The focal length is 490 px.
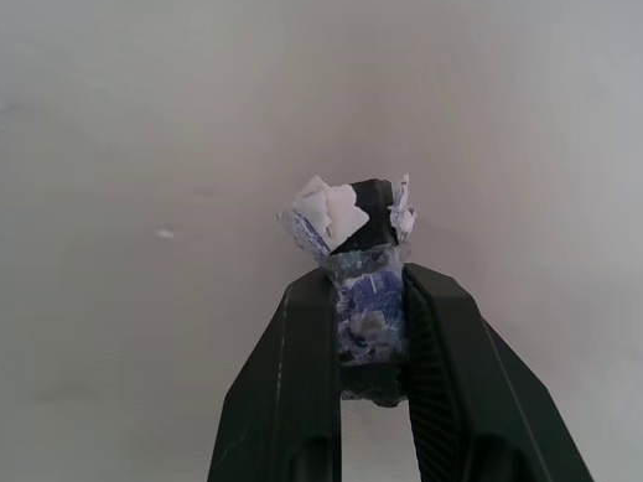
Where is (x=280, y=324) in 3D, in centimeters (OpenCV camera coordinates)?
(-0.6, 1.2, 7.1)

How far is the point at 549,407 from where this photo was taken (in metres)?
0.062

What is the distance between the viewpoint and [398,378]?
0.274ft

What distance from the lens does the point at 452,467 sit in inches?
2.45

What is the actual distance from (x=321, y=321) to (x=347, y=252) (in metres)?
0.020

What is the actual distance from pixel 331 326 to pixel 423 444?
0.024 metres

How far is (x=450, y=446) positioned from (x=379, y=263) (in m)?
0.034

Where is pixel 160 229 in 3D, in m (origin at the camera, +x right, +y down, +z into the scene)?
(-0.037, -0.002, 0.112)

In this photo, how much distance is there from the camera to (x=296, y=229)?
0.090 metres

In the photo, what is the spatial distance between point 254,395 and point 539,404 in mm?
37

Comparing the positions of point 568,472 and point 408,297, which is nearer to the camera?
point 568,472

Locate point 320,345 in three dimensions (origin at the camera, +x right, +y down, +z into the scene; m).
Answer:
(0.000, 0.014, 0.067)

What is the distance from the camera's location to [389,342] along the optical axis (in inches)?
3.28

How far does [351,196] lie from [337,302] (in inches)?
0.77

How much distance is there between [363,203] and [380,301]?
0.018m

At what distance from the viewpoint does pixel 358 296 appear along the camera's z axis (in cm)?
8.5

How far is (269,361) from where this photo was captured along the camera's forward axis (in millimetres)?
67

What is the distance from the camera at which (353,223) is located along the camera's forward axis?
8.7 cm

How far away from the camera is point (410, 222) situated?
0.302 feet
